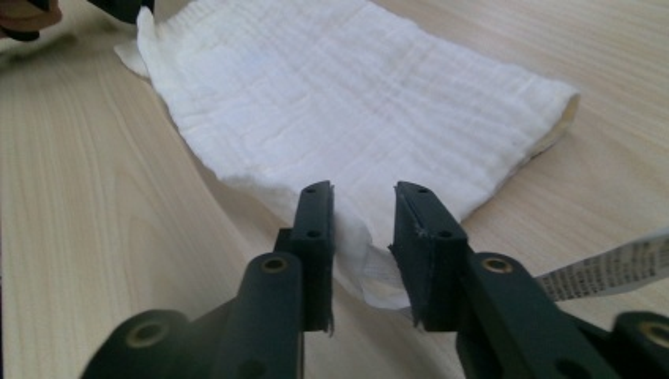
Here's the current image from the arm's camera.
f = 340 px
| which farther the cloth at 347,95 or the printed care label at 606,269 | cloth |
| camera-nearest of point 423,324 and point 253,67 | point 423,324 |
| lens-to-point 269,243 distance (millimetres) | 147 |
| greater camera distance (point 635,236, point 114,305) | point 114,305 |
